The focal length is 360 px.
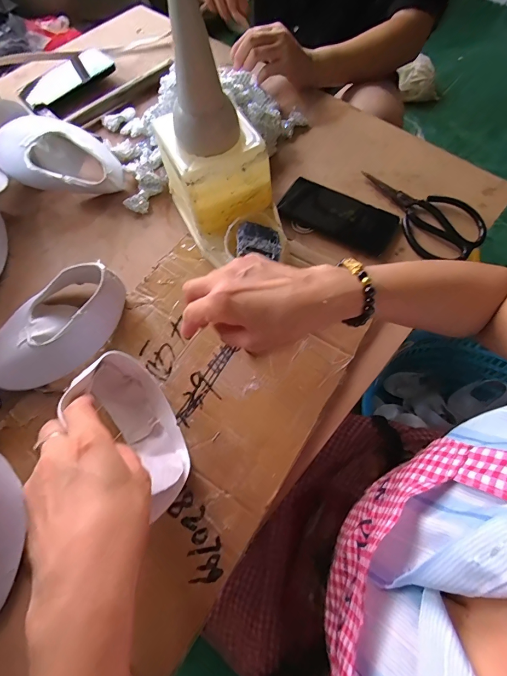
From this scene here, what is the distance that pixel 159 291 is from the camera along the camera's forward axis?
1.463 feet

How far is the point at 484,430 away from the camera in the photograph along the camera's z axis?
10.09 inches

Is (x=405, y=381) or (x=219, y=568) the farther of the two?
(x=405, y=381)

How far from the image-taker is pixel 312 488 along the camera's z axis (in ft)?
1.710

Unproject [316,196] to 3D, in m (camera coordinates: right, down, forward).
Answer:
(0.087, -0.195, 0.478)

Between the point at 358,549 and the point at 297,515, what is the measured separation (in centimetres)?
24.1

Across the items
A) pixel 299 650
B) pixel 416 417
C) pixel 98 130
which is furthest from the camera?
pixel 416 417

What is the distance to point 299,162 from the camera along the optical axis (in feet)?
1.739

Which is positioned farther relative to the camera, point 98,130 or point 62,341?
point 98,130

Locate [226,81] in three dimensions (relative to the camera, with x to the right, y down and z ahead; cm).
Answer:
(-3.8, -37.0, 49.6)

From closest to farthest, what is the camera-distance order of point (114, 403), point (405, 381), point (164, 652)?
point (164, 652) → point (114, 403) → point (405, 381)

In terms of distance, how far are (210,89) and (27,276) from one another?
33.4 centimetres

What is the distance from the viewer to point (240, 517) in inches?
13.51

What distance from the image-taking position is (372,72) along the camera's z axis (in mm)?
652

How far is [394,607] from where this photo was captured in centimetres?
22.1

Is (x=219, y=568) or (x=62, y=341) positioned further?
(x=62, y=341)

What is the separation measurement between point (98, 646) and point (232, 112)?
1.382 ft

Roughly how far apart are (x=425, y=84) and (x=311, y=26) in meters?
1.237

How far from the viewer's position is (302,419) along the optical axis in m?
0.373

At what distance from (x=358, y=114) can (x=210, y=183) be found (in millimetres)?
345

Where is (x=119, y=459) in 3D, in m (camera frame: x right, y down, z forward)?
(-0.083, 0.075, 0.232)

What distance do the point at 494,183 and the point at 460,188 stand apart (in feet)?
0.155

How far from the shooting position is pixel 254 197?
419 millimetres
